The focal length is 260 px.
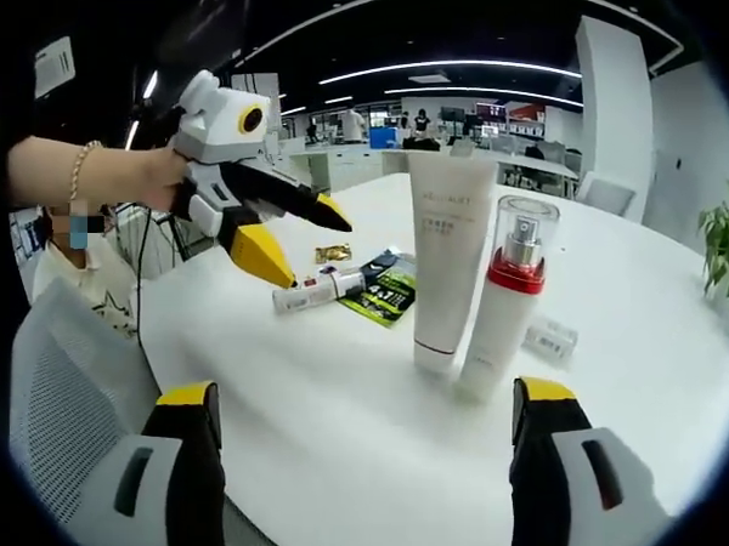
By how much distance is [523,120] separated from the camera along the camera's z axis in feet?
15.32

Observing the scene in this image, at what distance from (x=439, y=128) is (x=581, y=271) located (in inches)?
233.57

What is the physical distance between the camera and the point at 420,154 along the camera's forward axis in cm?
15.3

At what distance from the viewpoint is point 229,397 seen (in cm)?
21.1

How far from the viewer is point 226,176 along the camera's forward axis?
0.641 ft

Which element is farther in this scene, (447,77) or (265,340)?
(447,77)

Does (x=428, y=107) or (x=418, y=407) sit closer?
(x=418, y=407)

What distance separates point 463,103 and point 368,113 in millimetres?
2350

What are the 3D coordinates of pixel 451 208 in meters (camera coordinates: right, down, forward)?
(0.056, -0.042, 0.155)

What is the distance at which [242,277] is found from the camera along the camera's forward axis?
418 millimetres

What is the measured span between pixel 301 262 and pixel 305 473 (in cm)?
34.8

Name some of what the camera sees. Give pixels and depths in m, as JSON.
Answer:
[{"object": "white tube", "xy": [448, 271], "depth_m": 0.174}, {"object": "sachet", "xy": [388, 289], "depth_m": 0.346}]

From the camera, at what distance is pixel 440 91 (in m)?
4.94

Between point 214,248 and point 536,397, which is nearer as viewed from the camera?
point 536,397

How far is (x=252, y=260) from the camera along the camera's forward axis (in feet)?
0.49

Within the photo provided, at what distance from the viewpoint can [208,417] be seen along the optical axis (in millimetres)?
70

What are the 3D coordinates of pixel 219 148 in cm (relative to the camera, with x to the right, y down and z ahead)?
(-11.6, -10.0, 16.4)

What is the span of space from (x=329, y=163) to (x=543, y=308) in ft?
10.22
